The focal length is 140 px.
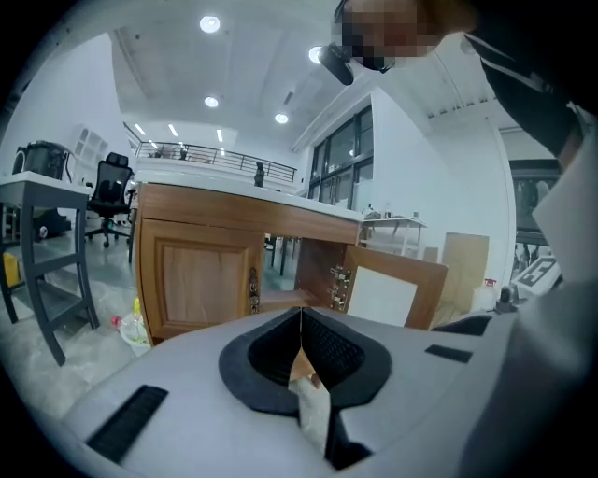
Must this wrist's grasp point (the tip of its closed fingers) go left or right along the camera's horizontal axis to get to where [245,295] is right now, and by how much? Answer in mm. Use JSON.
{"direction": "left", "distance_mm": 136}

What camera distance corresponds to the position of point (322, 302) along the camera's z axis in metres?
0.53

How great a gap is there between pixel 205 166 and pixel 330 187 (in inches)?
199.56

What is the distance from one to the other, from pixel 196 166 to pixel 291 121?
4327 mm

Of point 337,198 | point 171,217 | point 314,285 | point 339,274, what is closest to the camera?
point 171,217

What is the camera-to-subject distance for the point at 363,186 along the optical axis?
11.190ft

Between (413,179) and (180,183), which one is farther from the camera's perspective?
(413,179)

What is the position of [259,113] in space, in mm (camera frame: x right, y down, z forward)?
(-1651, -5080, 4504)

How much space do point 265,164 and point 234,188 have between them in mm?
6653

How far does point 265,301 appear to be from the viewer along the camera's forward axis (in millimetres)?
502

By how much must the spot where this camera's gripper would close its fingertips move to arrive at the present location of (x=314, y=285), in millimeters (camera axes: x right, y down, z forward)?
(57, 160, 506)

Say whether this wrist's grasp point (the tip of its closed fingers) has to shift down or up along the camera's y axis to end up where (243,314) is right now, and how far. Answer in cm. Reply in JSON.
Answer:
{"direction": "down", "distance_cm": 13.2}

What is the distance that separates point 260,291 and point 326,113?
591.0cm

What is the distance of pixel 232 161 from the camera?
5396 mm

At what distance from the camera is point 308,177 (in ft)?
18.94

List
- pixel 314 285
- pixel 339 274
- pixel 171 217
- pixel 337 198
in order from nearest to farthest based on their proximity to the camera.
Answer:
pixel 171 217, pixel 339 274, pixel 314 285, pixel 337 198

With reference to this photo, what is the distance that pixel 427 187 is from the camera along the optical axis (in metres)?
1.77

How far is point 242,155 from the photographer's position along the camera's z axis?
5.46 metres

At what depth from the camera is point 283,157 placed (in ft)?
20.19

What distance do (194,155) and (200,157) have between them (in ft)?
0.90

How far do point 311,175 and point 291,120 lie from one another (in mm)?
2519

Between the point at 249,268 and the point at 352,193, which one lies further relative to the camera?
the point at 352,193

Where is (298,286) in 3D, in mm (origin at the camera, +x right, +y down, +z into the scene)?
(-8, 266, 752)

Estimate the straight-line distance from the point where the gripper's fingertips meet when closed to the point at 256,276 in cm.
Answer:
23.3

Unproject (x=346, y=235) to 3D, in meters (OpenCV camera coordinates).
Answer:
(0.143, -0.007, 0.423)

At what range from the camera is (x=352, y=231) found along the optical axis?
17.01 inches

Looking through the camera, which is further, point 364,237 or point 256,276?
point 364,237
